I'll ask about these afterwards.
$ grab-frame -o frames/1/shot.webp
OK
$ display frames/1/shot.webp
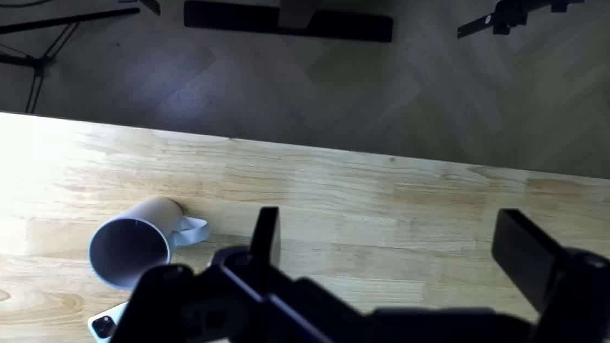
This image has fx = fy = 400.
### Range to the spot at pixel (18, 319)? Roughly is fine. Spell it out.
Twenty-two inches

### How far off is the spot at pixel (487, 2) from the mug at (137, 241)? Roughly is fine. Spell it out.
Fifty inches

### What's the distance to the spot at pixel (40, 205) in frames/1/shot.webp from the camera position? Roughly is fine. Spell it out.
Twenty-one inches

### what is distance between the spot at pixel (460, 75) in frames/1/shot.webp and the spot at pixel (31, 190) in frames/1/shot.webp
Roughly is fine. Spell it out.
Forty-eight inches

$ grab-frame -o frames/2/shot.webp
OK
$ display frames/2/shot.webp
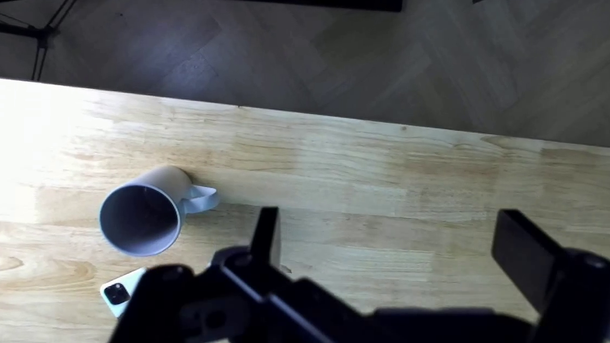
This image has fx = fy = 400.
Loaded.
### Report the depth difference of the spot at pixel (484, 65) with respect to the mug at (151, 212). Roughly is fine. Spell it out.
Twenty-nine inches

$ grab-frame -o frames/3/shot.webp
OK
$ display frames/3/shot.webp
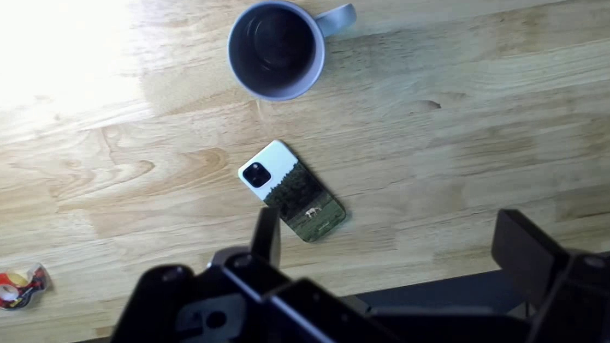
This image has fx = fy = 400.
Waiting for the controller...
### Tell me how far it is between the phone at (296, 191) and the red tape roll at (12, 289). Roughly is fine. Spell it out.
Seventeen inches

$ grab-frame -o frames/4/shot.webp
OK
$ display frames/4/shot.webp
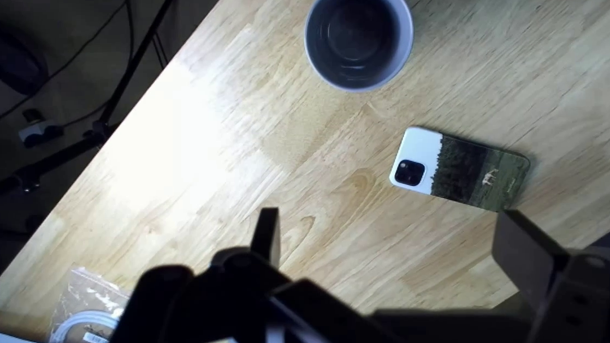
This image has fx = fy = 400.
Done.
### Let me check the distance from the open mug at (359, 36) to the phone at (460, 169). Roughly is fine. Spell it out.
Seven inches

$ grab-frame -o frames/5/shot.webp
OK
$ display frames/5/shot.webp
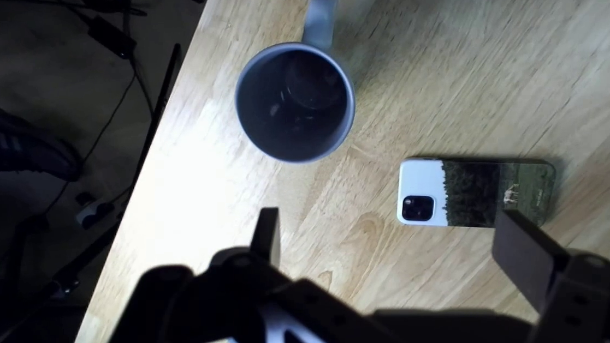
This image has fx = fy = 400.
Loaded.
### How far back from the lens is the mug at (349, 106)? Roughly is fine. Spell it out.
Eleven inches

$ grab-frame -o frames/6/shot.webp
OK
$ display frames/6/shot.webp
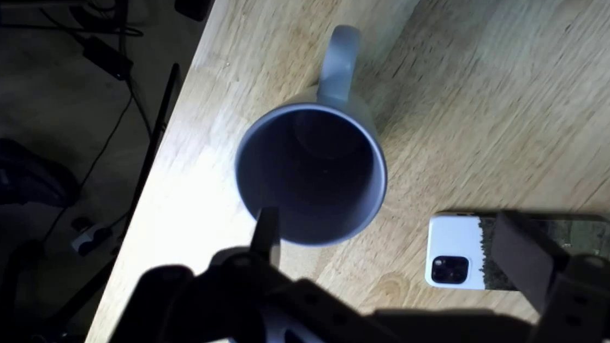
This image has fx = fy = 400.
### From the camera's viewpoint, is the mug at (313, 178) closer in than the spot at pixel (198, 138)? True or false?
True

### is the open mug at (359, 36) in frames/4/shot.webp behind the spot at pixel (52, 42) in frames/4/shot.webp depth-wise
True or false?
False

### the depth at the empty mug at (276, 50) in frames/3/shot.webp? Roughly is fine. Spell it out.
Eighteen inches

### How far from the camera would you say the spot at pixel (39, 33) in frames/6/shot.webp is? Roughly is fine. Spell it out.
Forty-three inches

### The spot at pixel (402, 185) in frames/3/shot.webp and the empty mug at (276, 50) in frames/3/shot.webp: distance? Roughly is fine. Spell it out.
Ten inches

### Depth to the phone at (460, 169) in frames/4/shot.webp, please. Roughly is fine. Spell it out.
Eighteen inches

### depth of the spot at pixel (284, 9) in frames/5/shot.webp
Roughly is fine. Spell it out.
Fifteen inches

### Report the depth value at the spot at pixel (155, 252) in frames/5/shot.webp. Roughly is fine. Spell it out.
Twenty inches

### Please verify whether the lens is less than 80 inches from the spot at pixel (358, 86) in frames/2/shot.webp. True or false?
True

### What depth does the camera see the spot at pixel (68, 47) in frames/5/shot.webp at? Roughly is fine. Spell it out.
Forty-six inches

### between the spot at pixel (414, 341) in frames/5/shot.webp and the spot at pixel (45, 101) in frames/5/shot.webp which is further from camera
The spot at pixel (45, 101) in frames/5/shot.webp

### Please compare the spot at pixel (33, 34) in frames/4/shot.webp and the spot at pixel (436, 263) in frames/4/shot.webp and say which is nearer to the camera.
The spot at pixel (436, 263) in frames/4/shot.webp

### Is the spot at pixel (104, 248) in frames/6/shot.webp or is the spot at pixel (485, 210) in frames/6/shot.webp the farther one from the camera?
The spot at pixel (104, 248) in frames/6/shot.webp

